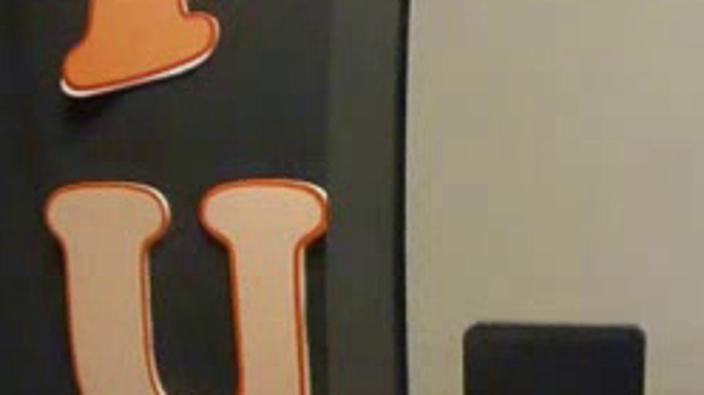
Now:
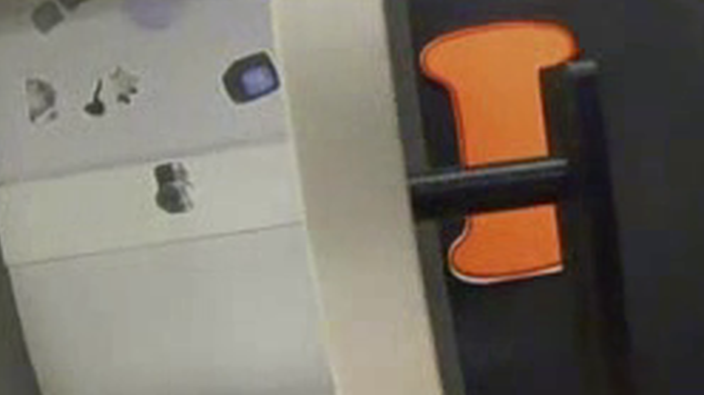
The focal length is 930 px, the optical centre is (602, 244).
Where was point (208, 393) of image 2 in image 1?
out of view
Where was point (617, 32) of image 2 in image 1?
out of view
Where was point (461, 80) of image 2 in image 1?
out of view
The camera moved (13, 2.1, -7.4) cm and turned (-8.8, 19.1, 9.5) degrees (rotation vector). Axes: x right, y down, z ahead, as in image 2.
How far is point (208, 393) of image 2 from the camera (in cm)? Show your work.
Match in image 1: out of view, so can't triangulate
Estimated depth ≈ 69.0 cm
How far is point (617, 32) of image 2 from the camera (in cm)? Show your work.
Match in image 1: out of view, so can't triangulate
Estimated depth ≈ 93.4 cm
